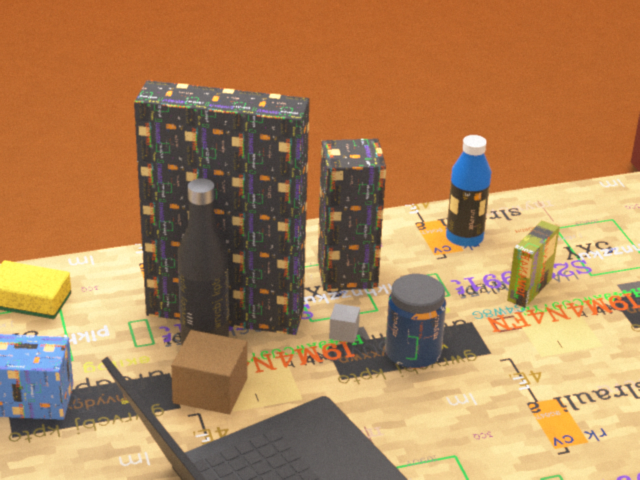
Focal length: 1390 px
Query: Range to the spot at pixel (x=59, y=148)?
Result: 3.66 meters
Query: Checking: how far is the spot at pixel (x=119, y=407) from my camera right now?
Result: 1.63 meters
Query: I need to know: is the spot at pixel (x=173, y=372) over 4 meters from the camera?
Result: nope
